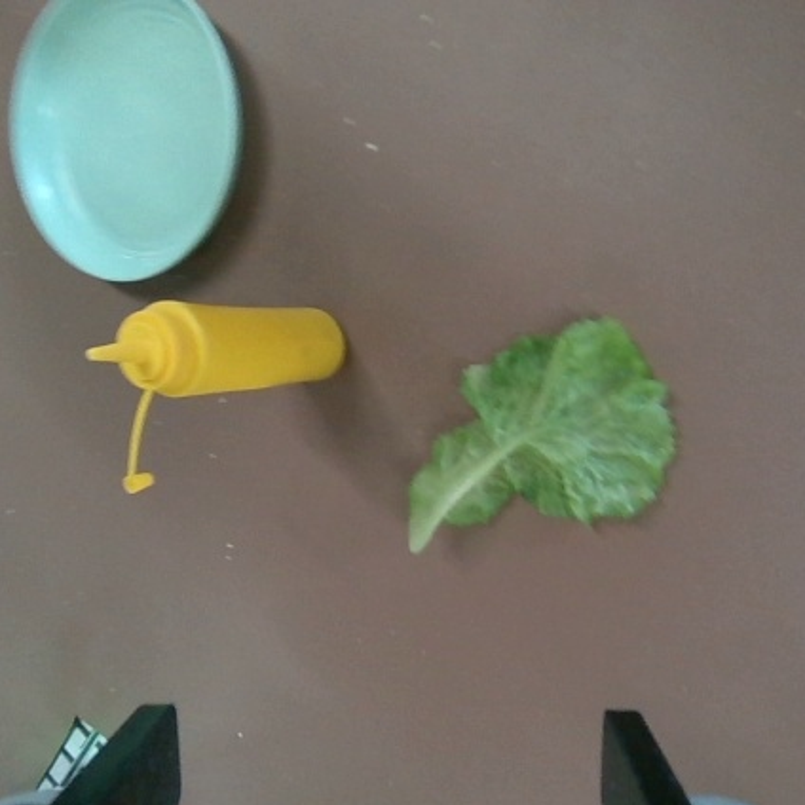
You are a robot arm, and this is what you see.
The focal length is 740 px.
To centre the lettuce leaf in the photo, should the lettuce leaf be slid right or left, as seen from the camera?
Left.

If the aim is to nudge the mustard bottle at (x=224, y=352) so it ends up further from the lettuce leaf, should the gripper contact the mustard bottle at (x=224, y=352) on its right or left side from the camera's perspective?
Right.

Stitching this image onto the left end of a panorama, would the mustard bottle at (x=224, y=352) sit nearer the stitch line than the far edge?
No.

